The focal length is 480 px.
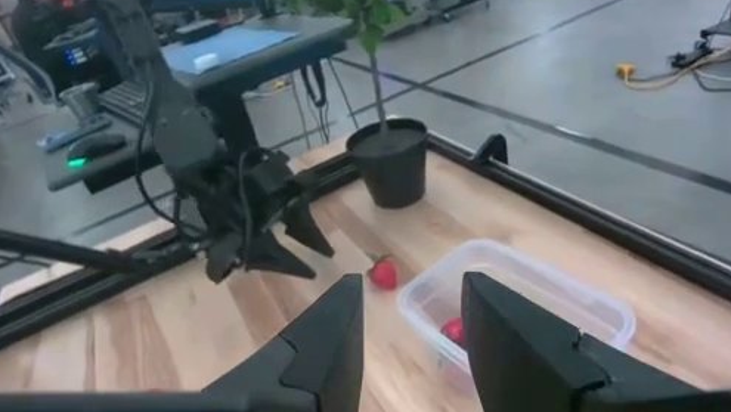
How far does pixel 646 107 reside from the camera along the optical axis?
2.595m

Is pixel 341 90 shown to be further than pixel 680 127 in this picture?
Yes

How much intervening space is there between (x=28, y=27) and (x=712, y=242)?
4403 millimetres

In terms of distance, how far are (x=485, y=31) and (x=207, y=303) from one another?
14.273 feet

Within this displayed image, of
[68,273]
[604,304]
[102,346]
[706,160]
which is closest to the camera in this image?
[604,304]

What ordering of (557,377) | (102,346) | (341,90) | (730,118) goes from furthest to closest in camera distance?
1. (341,90)
2. (730,118)
3. (102,346)
4. (557,377)

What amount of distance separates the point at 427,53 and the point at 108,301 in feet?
13.084

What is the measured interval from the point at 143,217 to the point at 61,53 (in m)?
1.660

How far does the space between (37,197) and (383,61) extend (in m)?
2.992

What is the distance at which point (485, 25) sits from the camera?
4.585 metres

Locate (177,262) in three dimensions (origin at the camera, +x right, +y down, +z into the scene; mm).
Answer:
(-282, 84, 720)

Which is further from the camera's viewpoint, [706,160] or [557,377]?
[706,160]

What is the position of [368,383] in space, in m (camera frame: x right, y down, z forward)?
(0.003, 0.174, 0.470)

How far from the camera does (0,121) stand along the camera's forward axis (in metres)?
5.160

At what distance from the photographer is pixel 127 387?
53.8cm

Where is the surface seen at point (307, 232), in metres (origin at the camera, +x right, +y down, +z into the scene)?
(-0.071, 0.033, 0.595)

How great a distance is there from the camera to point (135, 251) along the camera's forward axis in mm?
737

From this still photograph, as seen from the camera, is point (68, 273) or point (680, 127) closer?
point (68, 273)

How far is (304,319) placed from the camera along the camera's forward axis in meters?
0.080

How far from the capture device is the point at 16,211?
10.854 ft

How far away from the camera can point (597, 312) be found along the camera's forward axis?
1.282ft

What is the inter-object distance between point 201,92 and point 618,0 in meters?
4.429

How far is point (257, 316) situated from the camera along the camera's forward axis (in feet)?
1.928
